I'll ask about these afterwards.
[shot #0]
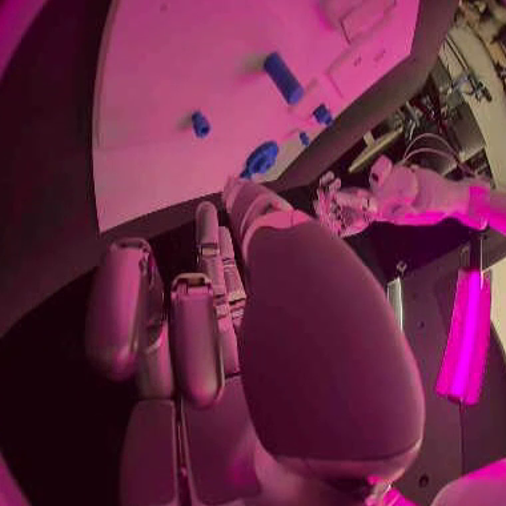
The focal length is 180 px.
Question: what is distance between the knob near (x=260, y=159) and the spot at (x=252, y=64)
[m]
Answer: approx. 0.158 m

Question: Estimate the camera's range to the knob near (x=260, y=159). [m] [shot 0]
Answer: approx. 0.279 m

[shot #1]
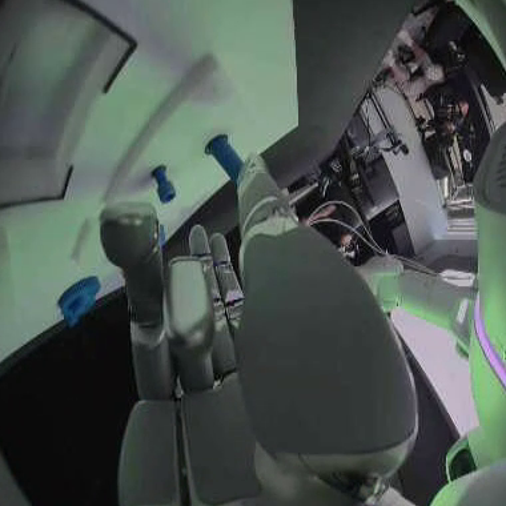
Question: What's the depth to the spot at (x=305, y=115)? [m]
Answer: approx. 0.200 m

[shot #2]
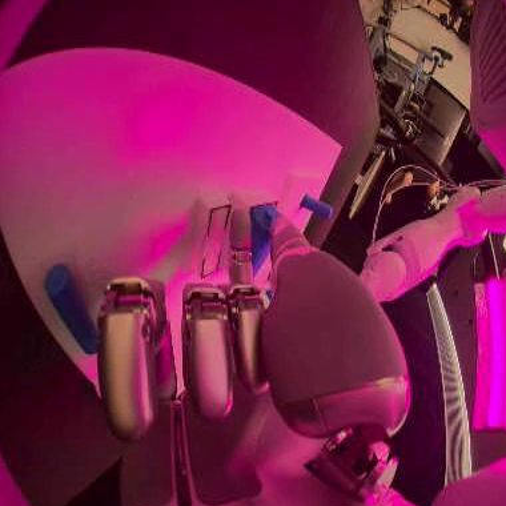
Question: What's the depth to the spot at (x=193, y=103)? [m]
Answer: approx. 0.082 m

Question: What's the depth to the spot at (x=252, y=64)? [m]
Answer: approx. 0.090 m

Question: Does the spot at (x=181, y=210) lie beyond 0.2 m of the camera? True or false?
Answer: false

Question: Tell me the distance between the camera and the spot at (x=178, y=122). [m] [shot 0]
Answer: approx. 0.134 m

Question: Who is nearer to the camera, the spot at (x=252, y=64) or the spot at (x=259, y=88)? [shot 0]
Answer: the spot at (x=252, y=64)

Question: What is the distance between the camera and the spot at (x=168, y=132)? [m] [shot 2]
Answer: approx. 0.081 m

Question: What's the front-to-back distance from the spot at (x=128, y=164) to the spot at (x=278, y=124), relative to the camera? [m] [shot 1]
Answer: approx. 0.088 m

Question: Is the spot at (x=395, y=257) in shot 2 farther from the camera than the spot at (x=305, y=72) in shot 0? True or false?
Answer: true

